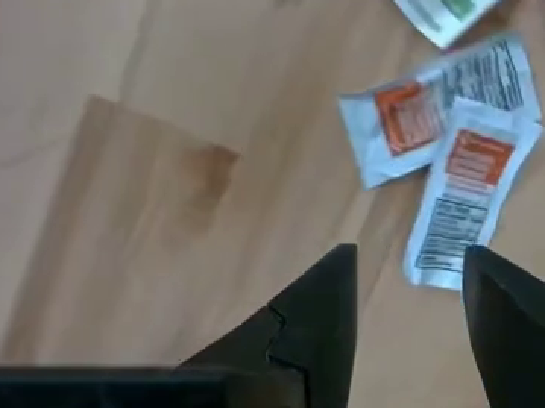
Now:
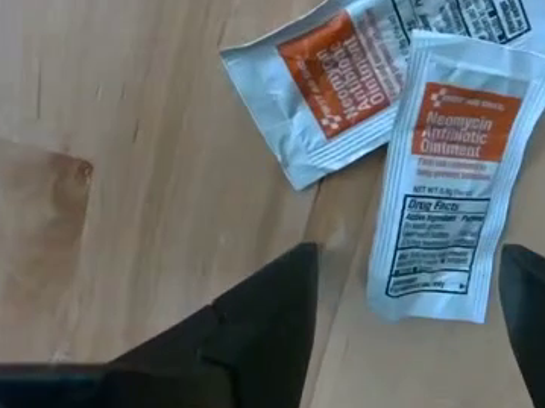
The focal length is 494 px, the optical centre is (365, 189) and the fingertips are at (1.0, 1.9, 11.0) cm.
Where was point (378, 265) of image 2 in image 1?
[413, 244]
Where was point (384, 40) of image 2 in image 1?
[435, 99]
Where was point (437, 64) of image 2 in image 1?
[467, 118]
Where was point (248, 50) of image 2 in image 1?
[354, 96]
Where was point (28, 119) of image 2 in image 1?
[204, 121]
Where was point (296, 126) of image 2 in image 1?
[374, 146]
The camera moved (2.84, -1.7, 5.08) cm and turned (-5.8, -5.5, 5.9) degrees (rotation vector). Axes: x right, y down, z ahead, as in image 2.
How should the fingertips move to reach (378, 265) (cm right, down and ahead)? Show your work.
Match in image 1: (413, 244)
Lens distortion: small
Without the rotation = (413, 244) rotated by (5.8, 5.5, -5.9) degrees = (464, 187)
Shift in x = 464 - 378 = 86 px
Pixels from centre = 464 - 365 = 99 px
Depth = (focal length × move right - pixels from centre × move ahead) / shift = (494 × 2.84 - 99 × 5.08) / 86 = (1402.96 - 502.92) / 86 = 900.04 / 86 = 10.5 cm
Right of the camera = (x - centre x) × depth / focal length = (378 - 365) × 10.5 / 494 = 0.3 cm
Down from the camera = (y - centre y) × depth / focal length = (265 - 189) × 10.5 / 494 = 1.6 cm
Offset = (right, down, depth) - fingertips = (0.3, 1.6, 10.5) - (1.0, 1.9, 11.0) = (-0.7, -0.3, -0.5) cm
If I closed now, would that point be between the fingertips? yes
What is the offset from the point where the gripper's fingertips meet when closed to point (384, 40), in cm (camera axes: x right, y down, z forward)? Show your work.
Match in image 1: (435, 99)
Lens distortion: small
Without the rotation = (435, 99) rotated by (5.8, 5.5, -5.9) degrees = (474, 35)
Shift in x = 474 - 384 = 90 px
Pixels from centre = 474 - 365 = 109 px
Depth = (focal length × move right - pixels from centre × move ahead) / shift = (494 × 2.84 - 109 × 5.08) / 90 = (1402.96 - 553.72) / 90 = 849.24 / 90 = 9.4 cm
Right of the camera = (x - centre x) × depth / focal length = (384 - 365) × 9.4 / 494 = 0.4 cm
Down from the camera = (y - centre y) × depth / focal length = (40 - 189) × 9.4 / 494 = -2.8 cm
Offset = (right, down, depth) - fingertips = (0.4, -2.8, 9.4) - (1.0, 1.9, 11.0) = (-0.6, -4.7, -1.6) cm
If I closed now, would that point be between the fingertips? no
